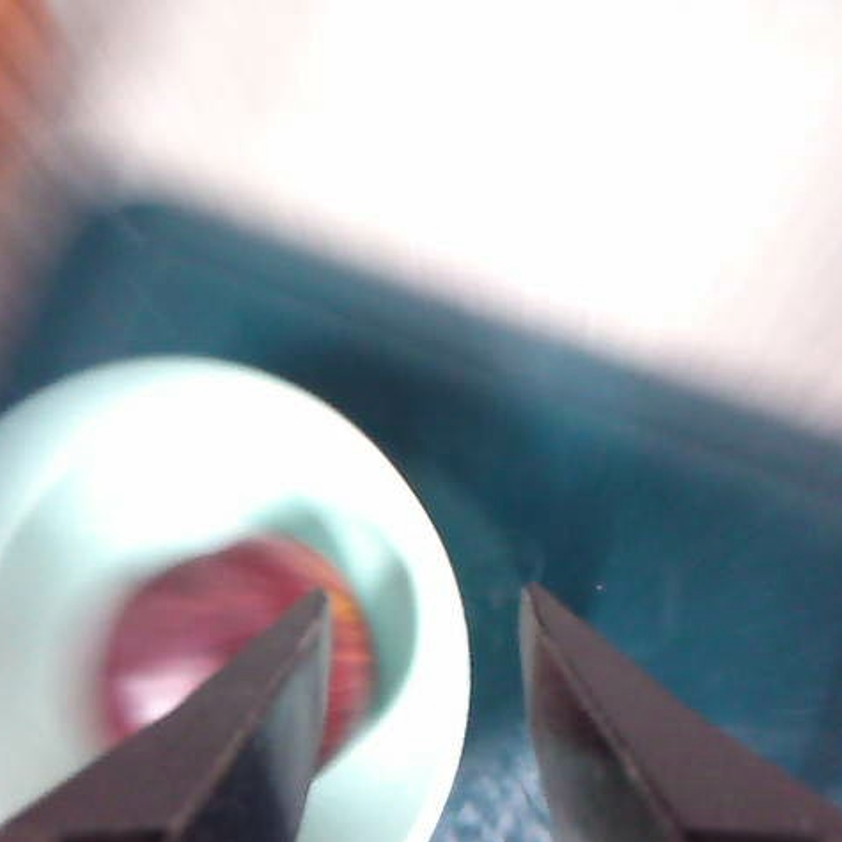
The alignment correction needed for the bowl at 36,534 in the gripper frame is 95 mm to the left and 24 mm down.
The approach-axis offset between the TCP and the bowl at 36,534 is 69 mm.
